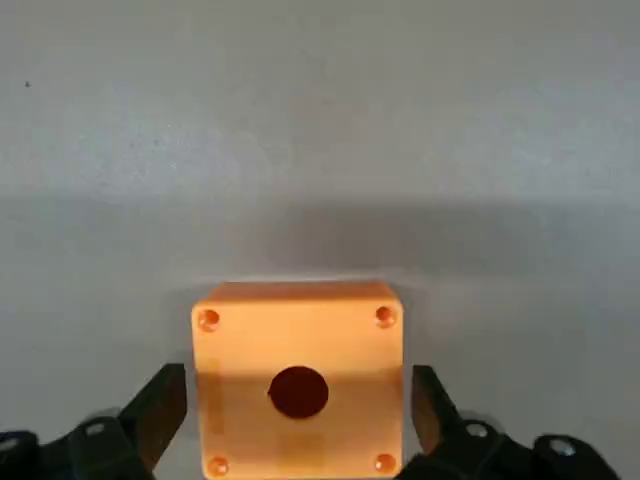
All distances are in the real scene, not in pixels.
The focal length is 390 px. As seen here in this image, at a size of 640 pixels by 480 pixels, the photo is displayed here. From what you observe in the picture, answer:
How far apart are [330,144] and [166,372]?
0.107 meters

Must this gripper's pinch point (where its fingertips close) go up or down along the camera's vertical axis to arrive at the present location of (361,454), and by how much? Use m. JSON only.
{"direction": "down", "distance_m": 0.027}

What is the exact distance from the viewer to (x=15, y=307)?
170 mm

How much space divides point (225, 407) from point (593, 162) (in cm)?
18.0

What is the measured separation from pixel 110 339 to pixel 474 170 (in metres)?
0.176

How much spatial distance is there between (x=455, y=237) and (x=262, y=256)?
84 mm

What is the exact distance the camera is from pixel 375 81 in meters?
0.159

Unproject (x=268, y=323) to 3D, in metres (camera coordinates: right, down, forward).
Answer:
(-0.019, 0.028, 0.137)

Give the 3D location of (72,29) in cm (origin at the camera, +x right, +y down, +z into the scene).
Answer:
(-10.0, -8.7, 15.5)

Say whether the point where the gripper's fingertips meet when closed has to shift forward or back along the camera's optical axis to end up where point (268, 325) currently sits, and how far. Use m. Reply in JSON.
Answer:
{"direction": "back", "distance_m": 0.019}

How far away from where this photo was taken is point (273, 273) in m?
0.169

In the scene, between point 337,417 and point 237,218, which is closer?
point 337,417

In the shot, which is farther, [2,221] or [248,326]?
[2,221]

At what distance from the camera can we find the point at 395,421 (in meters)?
0.142

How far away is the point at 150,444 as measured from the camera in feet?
0.366

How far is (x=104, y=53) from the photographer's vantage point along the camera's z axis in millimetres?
156

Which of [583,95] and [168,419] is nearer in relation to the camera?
[168,419]

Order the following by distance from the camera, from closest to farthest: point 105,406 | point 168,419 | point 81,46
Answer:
point 168,419
point 81,46
point 105,406

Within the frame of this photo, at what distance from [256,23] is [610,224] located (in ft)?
0.567

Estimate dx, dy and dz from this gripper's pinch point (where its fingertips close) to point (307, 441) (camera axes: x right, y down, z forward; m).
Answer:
(0.003, 0.022, -0.014)

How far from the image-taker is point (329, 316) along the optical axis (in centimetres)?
13.7

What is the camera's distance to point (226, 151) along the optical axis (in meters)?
0.162

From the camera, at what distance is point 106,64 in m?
0.157

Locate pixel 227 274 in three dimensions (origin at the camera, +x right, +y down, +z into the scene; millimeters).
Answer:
(-41, 13, 169)

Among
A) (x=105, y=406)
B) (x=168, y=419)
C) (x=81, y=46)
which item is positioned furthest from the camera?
(x=105, y=406)

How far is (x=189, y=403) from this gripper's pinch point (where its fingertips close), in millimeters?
61

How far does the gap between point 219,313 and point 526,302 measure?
132 mm
